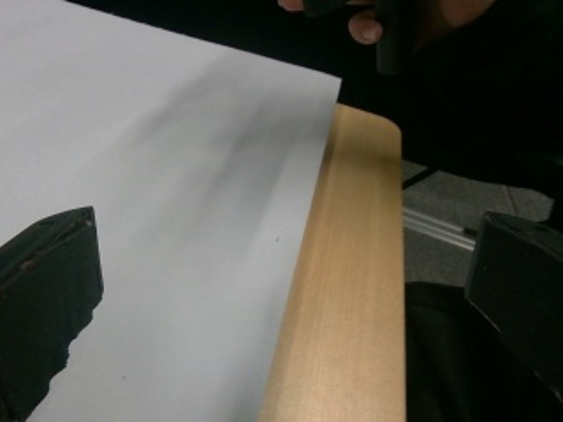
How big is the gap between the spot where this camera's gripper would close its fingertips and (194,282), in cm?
10.3

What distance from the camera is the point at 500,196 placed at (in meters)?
1.49

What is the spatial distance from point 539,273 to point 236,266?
0.16 m

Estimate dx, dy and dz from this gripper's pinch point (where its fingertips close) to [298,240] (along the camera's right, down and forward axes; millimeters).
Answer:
(10, 11, 128)

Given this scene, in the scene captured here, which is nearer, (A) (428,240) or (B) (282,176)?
(B) (282,176)

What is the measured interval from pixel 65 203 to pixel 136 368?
4.43 inches

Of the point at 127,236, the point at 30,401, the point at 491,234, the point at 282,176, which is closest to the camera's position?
the point at 30,401

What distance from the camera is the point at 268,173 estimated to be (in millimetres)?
283

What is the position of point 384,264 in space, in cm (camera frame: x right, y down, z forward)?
(7.1, 3.7, 27.3)

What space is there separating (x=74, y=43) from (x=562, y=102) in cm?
43.5

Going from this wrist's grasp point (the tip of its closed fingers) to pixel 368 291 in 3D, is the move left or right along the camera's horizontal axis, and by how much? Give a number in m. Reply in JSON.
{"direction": "right", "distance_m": 0.056}

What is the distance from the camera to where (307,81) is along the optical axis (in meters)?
0.41

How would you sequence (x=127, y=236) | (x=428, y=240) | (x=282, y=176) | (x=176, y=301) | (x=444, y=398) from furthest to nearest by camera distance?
(x=428, y=240), (x=282, y=176), (x=444, y=398), (x=127, y=236), (x=176, y=301)

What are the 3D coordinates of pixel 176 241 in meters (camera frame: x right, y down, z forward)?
(-0.061, 0.018, 0.217)

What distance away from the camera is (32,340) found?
5.9 cm

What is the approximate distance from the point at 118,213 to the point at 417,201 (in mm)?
1266

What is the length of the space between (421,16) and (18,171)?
0.28m

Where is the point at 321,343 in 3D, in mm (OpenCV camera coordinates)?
(22, 74, 216)

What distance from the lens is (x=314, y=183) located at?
287mm

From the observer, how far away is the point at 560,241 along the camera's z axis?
7.8 centimetres

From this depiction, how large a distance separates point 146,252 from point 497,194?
1562mm

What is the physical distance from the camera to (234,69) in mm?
395

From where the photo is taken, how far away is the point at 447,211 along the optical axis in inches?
53.10

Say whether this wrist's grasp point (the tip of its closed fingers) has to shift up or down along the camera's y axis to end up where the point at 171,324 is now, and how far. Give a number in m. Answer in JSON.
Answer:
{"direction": "down", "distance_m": 0.047}

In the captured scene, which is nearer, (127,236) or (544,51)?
(127,236)

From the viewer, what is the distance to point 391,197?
0.33 meters
